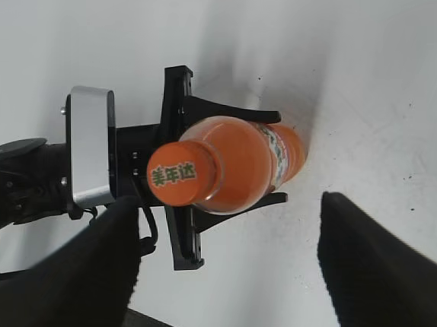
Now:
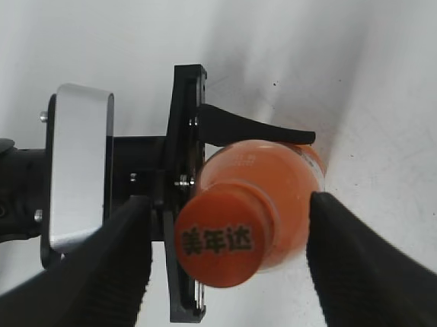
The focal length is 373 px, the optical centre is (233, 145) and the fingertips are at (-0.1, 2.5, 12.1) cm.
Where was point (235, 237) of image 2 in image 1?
[184, 170]
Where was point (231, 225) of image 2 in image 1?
[181, 163]
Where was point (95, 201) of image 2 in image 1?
[102, 166]
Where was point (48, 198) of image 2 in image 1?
[69, 168]
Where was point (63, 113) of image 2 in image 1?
[76, 107]
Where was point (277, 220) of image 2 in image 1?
[221, 165]
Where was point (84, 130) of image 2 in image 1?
[91, 118]
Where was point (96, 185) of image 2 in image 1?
[101, 155]
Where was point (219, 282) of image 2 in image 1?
[176, 200]
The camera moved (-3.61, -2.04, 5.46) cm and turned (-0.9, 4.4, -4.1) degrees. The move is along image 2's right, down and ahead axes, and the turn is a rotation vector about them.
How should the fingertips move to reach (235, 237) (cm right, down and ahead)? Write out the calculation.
In image 1: (184, 170)
Lens distortion: small
With the camera's turn undone = (184, 170) rotated by (0.9, -4.4, 4.1) degrees = (153, 160)
Parallax in x = 153 − 235 = -82 px
Pixels from centre = 153 − 233 = -80 px
Depth = (focal length × move right − pixels from centre × move ahead) ÷ parallax = (373 × (-3.61) − (-80) × 5.46) ÷ (-82) = (-1346.53 − (-436.8)) ÷ (-82) = -909.73 ÷ (-82) = 11.1 cm
Right of the camera = (x − centre x) × depth ÷ focal length = (235 − 233) × 11.1 ÷ 373 = 0.1 cm
Down from the camera = (y − centre y) × depth ÷ focal length = (237 − 145) × 11.1 ÷ 373 = 2.7 cm
Offset = (right, down, depth) − fingertips = (0.1, 2.7, 11.1) − (-0.1, 2.5, 12.1) = (0.2, 0.2, -1.0) cm
Is that point where the fingertips would close? yes
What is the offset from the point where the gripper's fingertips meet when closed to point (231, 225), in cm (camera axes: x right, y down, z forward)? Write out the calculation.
In image 1: (181, 163)
Lens distortion: small
With the camera's turn undone = (181, 163) rotated by (0.9, -4.4, 4.1) degrees = (151, 152)
Parallax in x = 151 − 231 = -80 px
Pixels from centre = 151 − 233 = -82 px
Depth = (focal length × move right − pixels from centre × move ahead) ÷ parallax = (373 × (-3.61) − (-82) × 5.46) ÷ (-80) = (-1346.53 − (-447.72)) ÷ (-80) = -898.81 ÷ (-80) = 11.2 cm
Right of the camera = (x − centre x) × depth ÷ focal length = (231 − 233) × 11.2 ÷ 373 = -0.1 cm
Down from the camera = (y − centre y) × depth ÷ focal length = (225 − 145) × 11.2 ÷ 373 = 2.4 cm
Offset = (right, down, depth) − fingertips = (-0.1, 2.4, 11.2) − (-0.1, 2.5, 12.1) = (0.0, -0.1, -0.9) cm
Is that point where the fingertips would close? yes
